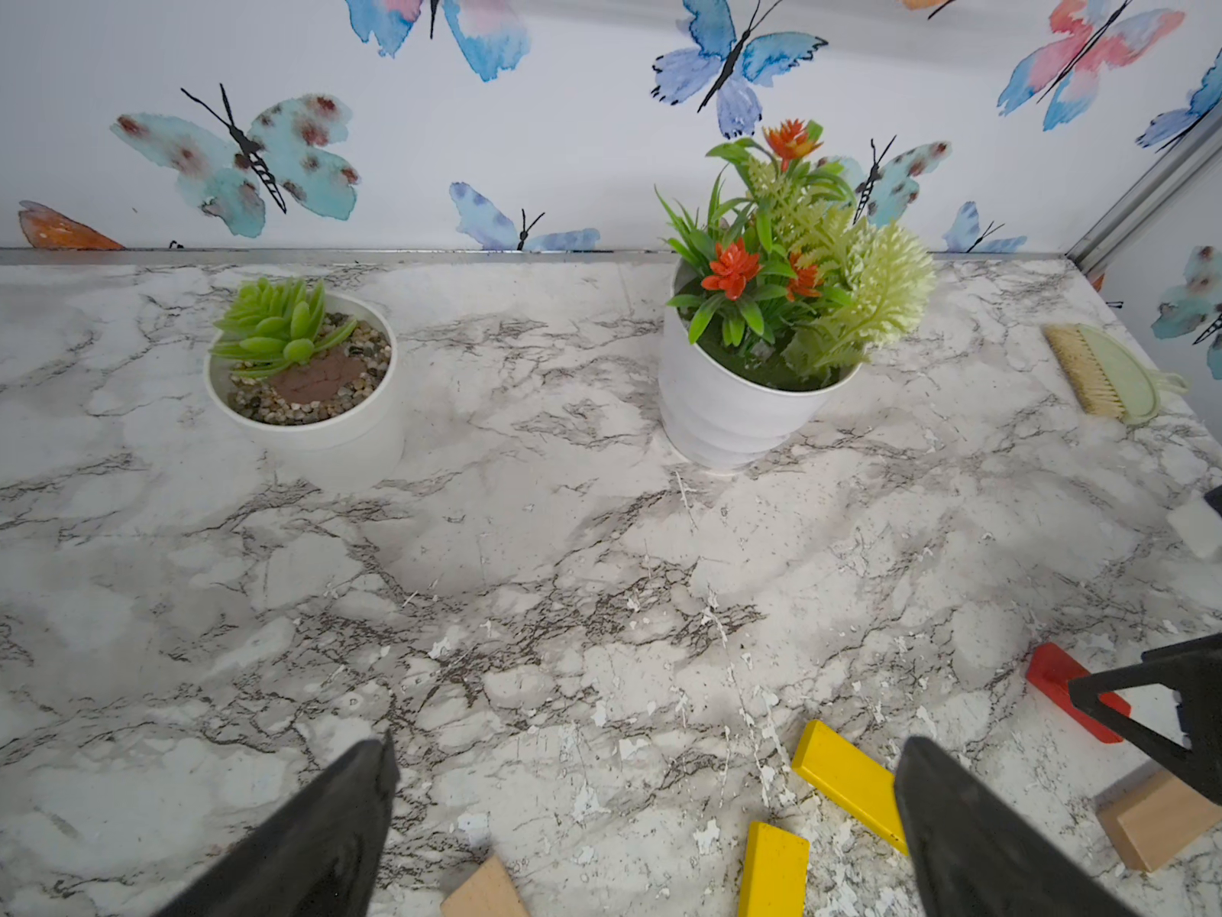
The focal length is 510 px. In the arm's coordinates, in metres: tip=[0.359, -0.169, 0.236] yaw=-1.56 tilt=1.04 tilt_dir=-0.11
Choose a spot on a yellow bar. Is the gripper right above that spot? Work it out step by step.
Yellow bar: at (833, 766)
Spot straight below the gripper: (550, 795)
Error right in the picture ≈ 0.161 m
Error up in the picture ≈ 0.013 m
Picture right, in the arm's axes = (cos(yaw), sin(yaw)) = (cos(-1.56), sin(-1.56)) = (0.011, -1.000)
Picture up, in the arm's axes = (-sin(yaw), cos(yaw)) = (1.000, 0.011)
Move = error right × picture right + error up × picture up = 0.161 × (0.011, -1.000) + 0.013 × (1.000, 0.011) = (0.015, -0.161) m
New position = tip + move = (0.359, -0.169) + (0.015, -0.161) = (0.374, -0.330) m
Distance to move = √(0.015² + (-0.161)²) = 0.162 m
Lined up (within 0.02 m)? 0.162 ≥ 0.02, so no
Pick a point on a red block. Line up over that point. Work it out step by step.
Red block: at (1052, 666)
Spot straight below the gripper: (550, 795)
Error right in the picture ≈ 0.340 m
Error up in the picture ≈ 0.072 m
Picture right, in the arm's axes = (cos(yaw), sin(yaw)) = (cos(-1.56), sin(-1.56)) = (0.011, -1.000)
Picture up, in the arm's axes = (-sin(yaw), cos(yaw)) = (1.000, 0.011)
Move = error right × picture right + error up × picture up = 0.340 × (0.011, -1.000) + 0.072 × (1.000, 0.011) = (0.076, -0.339) m
New position = tip + move = (0.359, -0.169) + (0.076, -0.339) = (0.435, -0.508) m
Distance to move = √(0.076² + (-0.339)²) = 0.347 m
Lined up before moving (within 0.02 m)? 0.347 ≥ 0.02, so no
